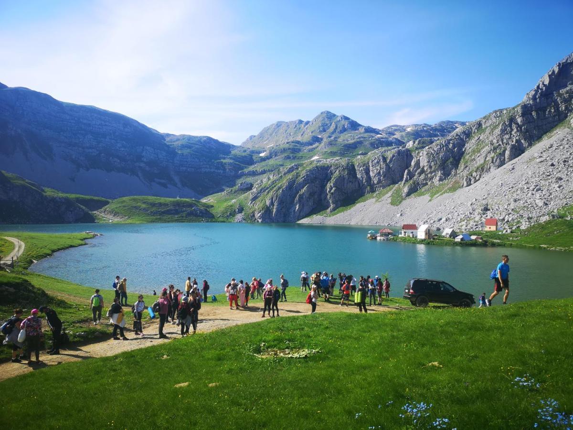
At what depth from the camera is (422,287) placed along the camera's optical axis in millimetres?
31234

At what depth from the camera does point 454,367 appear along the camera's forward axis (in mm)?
10266

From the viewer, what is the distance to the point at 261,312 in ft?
97.7

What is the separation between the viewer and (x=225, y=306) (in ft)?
111

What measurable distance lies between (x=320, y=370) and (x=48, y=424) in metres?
8.78

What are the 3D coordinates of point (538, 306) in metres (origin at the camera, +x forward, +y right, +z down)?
(15.44, 12.60, 4.54)

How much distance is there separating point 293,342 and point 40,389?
10472 mm

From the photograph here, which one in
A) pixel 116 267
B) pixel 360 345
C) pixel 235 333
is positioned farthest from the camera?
pixel 116 267

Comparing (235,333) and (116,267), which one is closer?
(235,333)

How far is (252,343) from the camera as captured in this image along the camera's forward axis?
619 inches

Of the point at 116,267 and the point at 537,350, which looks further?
the point at 116,267

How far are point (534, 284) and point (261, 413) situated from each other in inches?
2587

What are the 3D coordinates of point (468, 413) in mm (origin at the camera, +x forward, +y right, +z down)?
(7691, 4533, 4937)

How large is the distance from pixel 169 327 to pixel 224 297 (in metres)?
16.9

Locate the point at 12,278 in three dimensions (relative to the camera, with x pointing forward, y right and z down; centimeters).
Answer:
(2448, -2169, 501)

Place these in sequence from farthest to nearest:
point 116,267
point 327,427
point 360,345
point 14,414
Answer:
point 116,267
point 360,345
point 14,414
point 327,427

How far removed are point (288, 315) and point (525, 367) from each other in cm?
2021

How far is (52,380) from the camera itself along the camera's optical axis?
501 inches

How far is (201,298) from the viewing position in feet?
126

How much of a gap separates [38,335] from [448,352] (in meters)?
19.9

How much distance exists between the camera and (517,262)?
7888 cm

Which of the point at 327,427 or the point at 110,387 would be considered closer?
the point at 327,427

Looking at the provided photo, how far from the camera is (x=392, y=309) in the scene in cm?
3142
